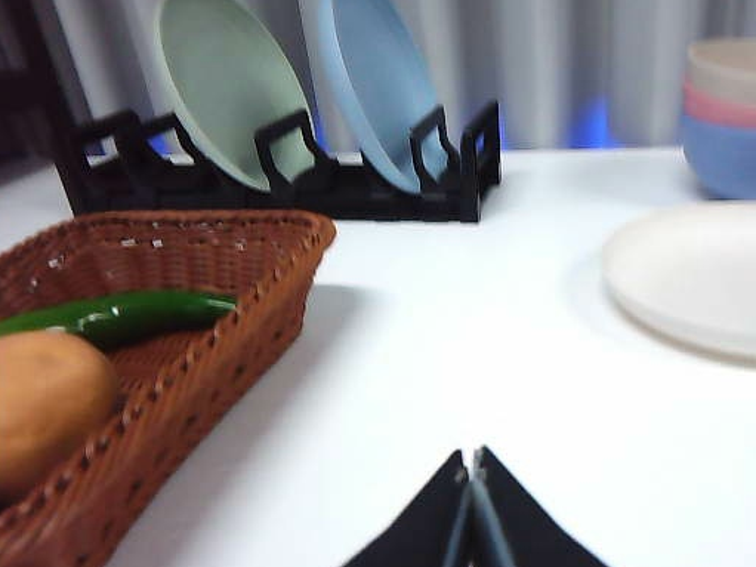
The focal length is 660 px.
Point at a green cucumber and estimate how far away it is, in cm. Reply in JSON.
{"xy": [113, 316], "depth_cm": 38.1}
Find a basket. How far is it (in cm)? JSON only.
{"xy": [209, 341], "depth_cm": 29.5}
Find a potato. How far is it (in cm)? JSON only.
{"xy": [39, 407], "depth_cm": 26.5}
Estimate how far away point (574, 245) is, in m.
0.534
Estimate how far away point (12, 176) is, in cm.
82.3
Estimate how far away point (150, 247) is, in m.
0.450
